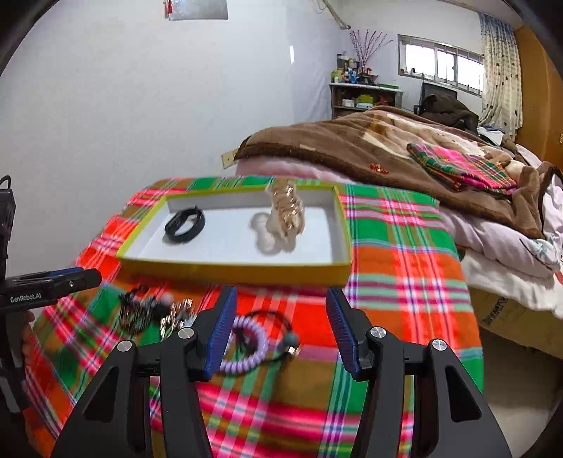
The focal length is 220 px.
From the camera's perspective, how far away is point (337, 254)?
23.3 centimetres

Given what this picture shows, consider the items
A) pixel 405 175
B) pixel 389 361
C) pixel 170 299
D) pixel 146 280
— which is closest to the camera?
pixel 389 361

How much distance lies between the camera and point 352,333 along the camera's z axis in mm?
76

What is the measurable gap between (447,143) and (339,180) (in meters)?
0.74

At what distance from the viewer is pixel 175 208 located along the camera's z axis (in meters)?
0.34

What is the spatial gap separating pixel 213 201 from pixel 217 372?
25.2cm

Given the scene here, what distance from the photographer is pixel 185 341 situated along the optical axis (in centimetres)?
6.8

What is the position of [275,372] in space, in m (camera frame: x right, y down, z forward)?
(-0.004, 0.107, 0.146)

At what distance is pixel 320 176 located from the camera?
18.05 inches

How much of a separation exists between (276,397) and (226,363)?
0.158 ft

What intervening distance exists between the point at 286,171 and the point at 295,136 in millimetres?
127

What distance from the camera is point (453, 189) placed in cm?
41.8

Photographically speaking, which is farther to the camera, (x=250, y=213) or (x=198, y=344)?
(x=250, y=213)

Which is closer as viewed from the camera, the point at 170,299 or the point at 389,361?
the point at 389,361

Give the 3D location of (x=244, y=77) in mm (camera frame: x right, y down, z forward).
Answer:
(-220, -990, 1070)

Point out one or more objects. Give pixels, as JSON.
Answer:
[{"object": "lilac spiral hair tie", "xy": [246, 348]}, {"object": "black cord bracelet", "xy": [281, 334]}]

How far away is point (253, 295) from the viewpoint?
0.21m

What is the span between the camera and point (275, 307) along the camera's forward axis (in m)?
0.19
